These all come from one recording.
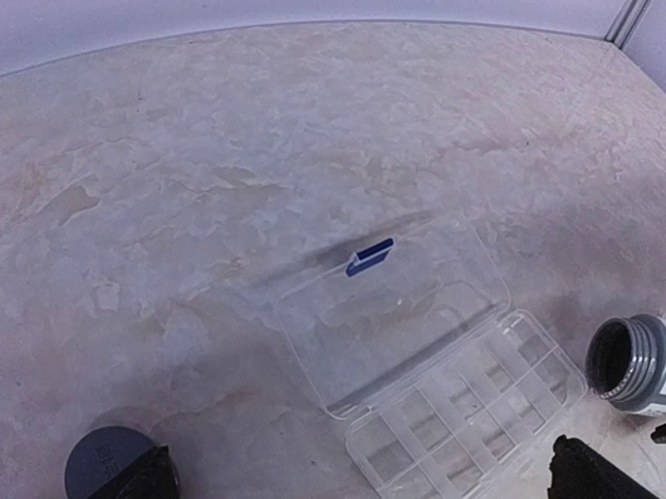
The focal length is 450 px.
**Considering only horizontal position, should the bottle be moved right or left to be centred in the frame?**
left

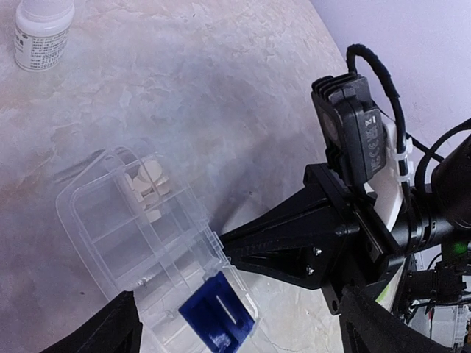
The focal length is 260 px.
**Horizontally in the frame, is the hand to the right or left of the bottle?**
right

